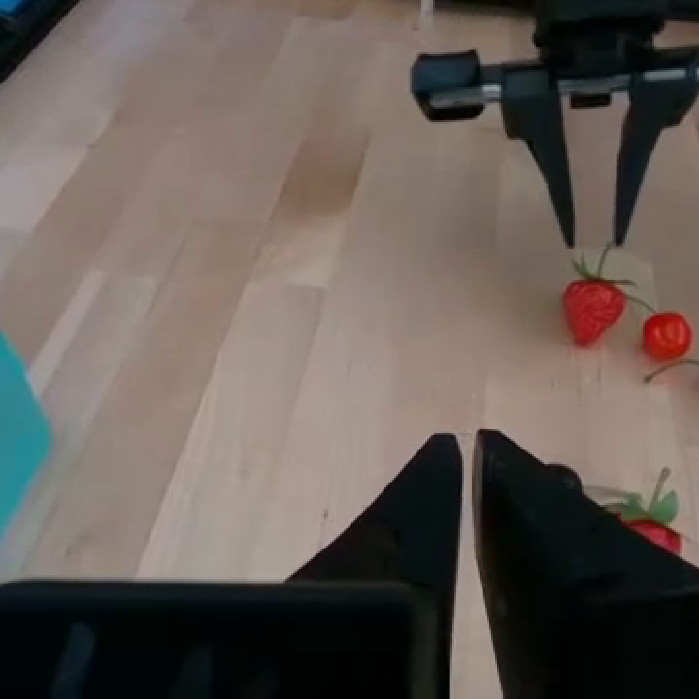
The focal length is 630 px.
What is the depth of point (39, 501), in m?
0.28
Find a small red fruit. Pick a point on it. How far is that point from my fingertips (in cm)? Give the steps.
Where the fingertips would meet: at (467, 467), depth ≈ 11.0 cm
Small red fruit: at (665, 331), depth ≈ 32.7 cm
Ahead = object depth - fingertip depth = 32.7 - 11.0 = 21.7 cm
Right of the fingertips ≈ 12.3 cm
Down from the fingertips ≈ -3.3 cm
Distance = √(ahead² + right² + down²) = √(21.7² + 12.3² + (-3.3)²) = 25.2 cm
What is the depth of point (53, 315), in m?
0.34
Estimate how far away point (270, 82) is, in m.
0.49
